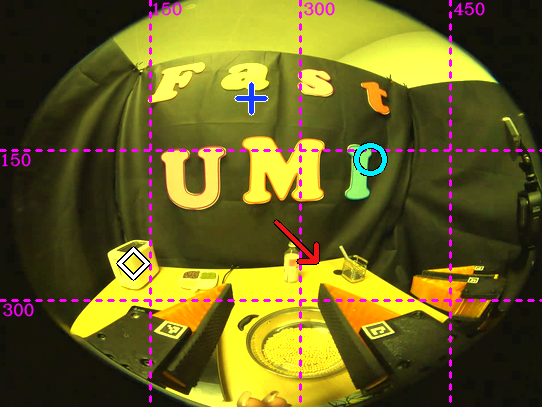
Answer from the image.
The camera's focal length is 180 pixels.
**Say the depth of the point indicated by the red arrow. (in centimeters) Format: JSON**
{"estimate_cm": 79.2}

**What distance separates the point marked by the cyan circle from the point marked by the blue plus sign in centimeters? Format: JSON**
{"estimate_cm": 63.5}

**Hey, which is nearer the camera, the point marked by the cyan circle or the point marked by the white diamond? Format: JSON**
{"estimate": "point marked by the white diamond"}

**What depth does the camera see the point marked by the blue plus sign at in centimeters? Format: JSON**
{"estimate_cm": 67.8}

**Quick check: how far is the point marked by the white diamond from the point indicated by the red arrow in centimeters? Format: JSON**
{"estimate_cm": 78.6}

